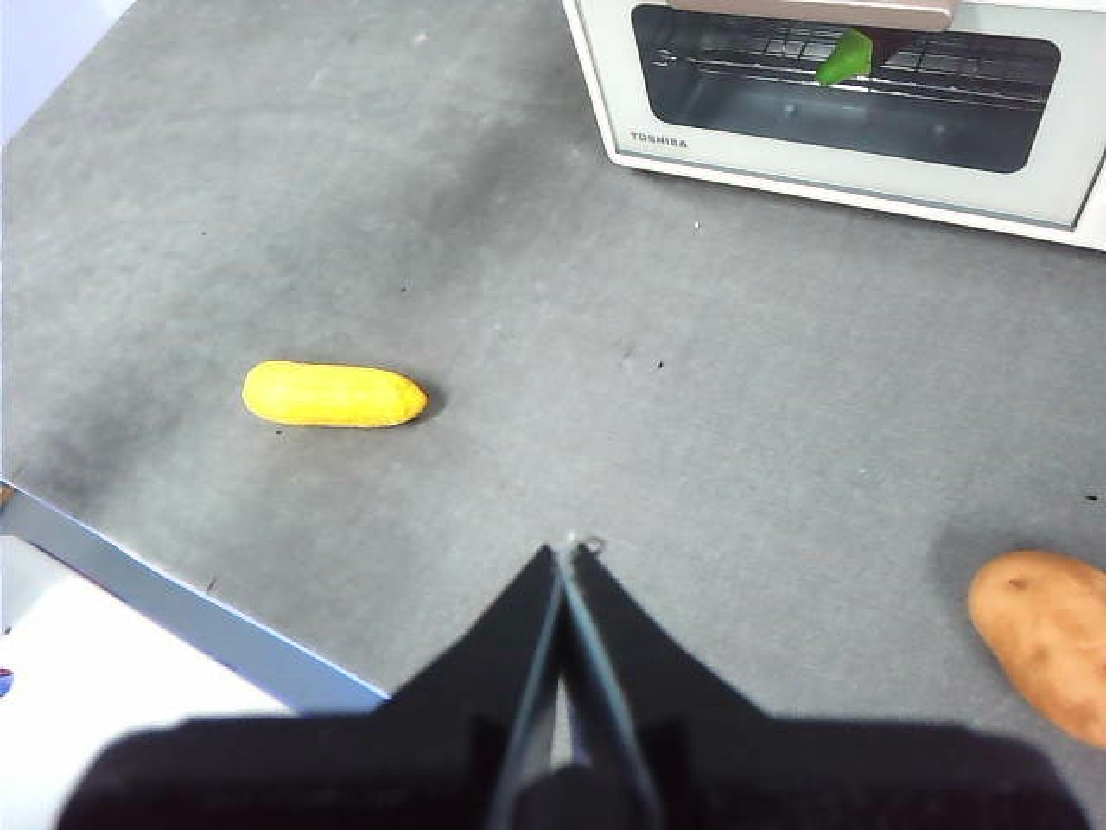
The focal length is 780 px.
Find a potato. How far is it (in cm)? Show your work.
Location: (1046, 642)
Endpoints: (1036, 550), (1036, 709)
Size in pixels = 709 - 550 = 159 px
Real size ≈ 7.1 cm
Depth = focal length · real size / size in pixels = 780 · 7.1 / 159 = 34.8 cm
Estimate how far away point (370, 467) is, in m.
0.53
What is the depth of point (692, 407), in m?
0.49
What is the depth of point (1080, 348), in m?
0.45
